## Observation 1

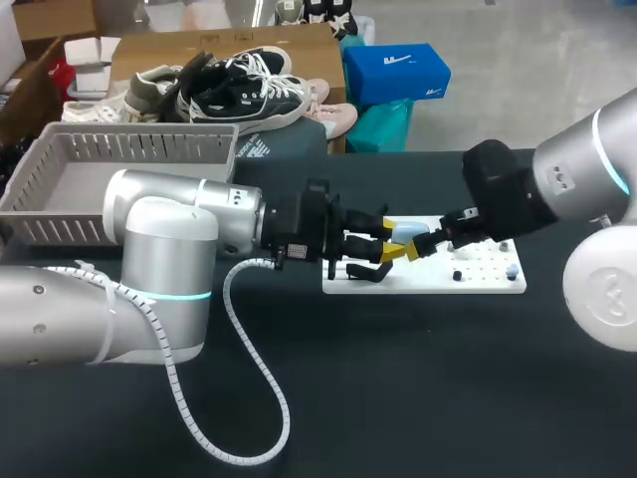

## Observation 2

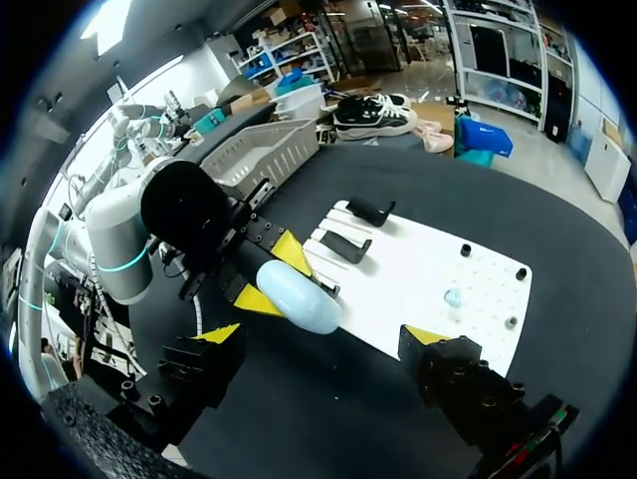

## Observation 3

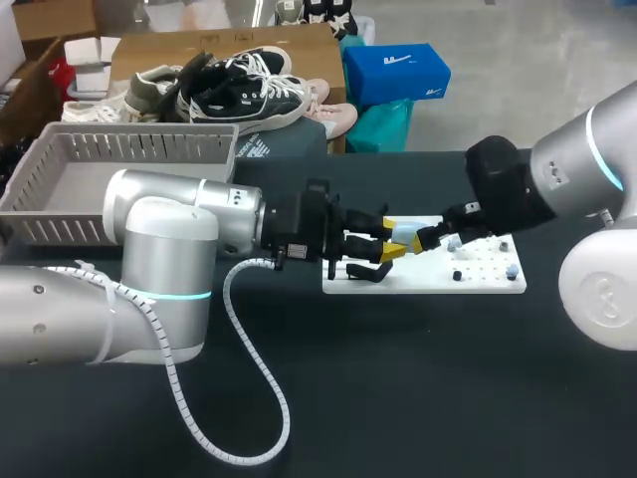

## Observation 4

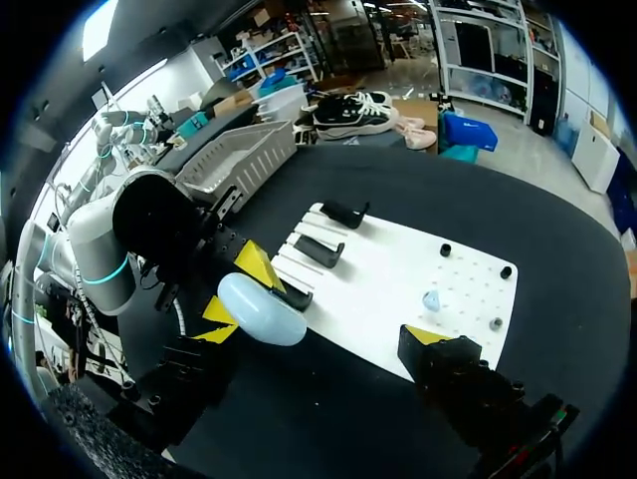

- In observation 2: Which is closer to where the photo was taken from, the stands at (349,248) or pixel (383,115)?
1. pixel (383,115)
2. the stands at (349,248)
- 2
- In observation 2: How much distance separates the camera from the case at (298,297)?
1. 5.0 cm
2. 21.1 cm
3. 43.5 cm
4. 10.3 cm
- 4
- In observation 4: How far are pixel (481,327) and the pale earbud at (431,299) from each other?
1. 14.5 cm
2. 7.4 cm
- 2
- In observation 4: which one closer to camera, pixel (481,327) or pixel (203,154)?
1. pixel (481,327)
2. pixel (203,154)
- 1
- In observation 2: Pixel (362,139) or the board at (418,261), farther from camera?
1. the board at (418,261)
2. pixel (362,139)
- 2
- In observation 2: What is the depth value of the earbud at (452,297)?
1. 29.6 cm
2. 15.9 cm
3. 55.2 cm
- 2
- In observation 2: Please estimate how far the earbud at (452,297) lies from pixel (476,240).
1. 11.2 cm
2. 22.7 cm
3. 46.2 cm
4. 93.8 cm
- 1
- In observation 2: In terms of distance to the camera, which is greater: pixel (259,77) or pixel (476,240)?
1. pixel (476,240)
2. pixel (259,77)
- 2
